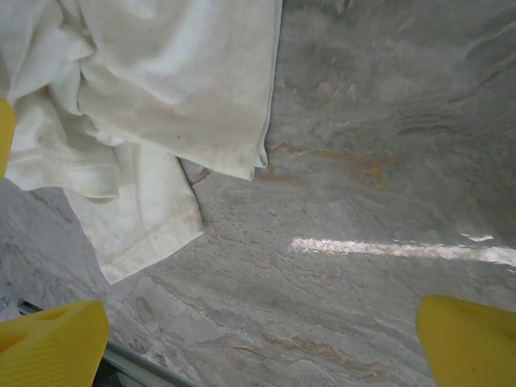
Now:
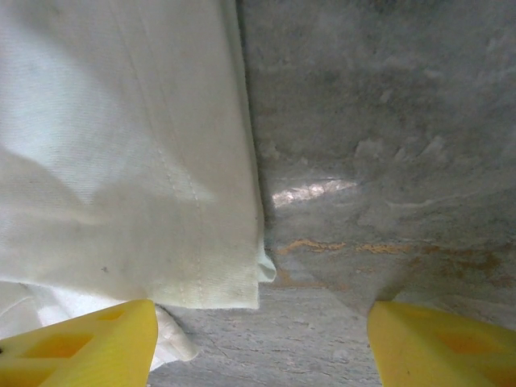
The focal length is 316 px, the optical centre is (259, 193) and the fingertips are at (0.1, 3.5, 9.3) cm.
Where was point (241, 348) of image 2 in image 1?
[231, 238]
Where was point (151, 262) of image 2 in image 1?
[204, 136]
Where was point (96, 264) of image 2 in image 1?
[174, 133]
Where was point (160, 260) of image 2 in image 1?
[209, 136]
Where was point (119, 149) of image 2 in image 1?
[212, 70]
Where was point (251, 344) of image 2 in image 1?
[239, 234]
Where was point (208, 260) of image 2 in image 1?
[233, 138]
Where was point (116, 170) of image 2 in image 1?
[206, 82]
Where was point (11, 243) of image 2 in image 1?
[137, 113]
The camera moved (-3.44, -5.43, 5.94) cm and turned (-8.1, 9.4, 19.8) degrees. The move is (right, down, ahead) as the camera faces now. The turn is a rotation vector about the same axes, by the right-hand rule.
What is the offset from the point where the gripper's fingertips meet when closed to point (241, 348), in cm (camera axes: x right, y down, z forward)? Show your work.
In image 1: (231, 238)
Lens distortion: small
Without the rotation = (231, 238) rotated by (8.1, -9.4, -19.8) degrees = (189, 210)
Parallax in y = 210 - 348 = -138 px
Pixels from centre = 210 - 193 = 17 px
Depth = (focal length * move down - pixels from centre * move ahead) / parallax = (316 * (-5.43) - 17 * 5.94) / (-138) = (-1715.88 - 100.98) / (-138) = -1816.86 / (-138) = 13.2 cm
Right of the camera = (x - centre x) * depth / focal length = (241 - 259) * 13.2 / 316 = -0.8 cm
Down from the camera = (y - centre y) * depth / focal length = (348 - 193) * 13.2 / 316 = 6.5 cm
Offset = (right, down, depth) - fingertips = (-0.8, 6.5, 13.2) - (0.1, 3.5, 9.3) = (-0.9, 3.0, 3.9) cm
Between the fingers? no
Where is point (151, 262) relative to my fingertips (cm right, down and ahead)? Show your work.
In image 1: (204, 136)
Lens distortion: small
Without the rotation = (204, 136) rotated by (8.1, -9.4, -19.8) degrees = (121, 119)
Parallax in y = 119 - 262 = -143 px
Pixels from centre = 119 - 193 = -74 px
Depth = (focal length * move down - pixels from centre * move ahead) / parallax = (316 * (-5.43) - (-74) * 5.94) / (-143) = (-1715.88 - (-439.56)) / (-143) = -1276.32 / (-143) = 8.9 cm
Right of the camera = (x - centre x) * depth / focal length = (151 - 259) * 8.9 / 316 = -3.0 cm
Down from the camera = (y - centre y) * depth / focal length = (262 - 193) * 8.9 / 316 = 1.9 cm
Offset = (right, down, depth) - fingertips = (-3.0, 1.9, 8.9) - (0.1, 3.5, 9.3) = (-3.1, -1.6, -0.4) cm
Between the fingers? maybe
